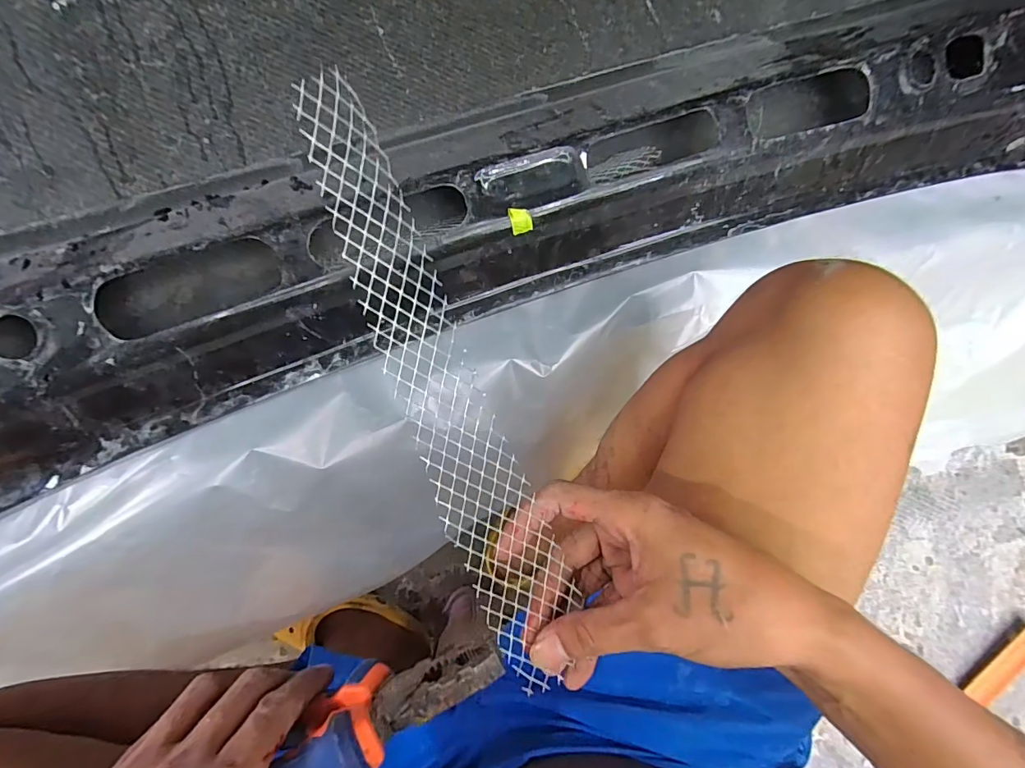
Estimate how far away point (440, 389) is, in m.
0.217
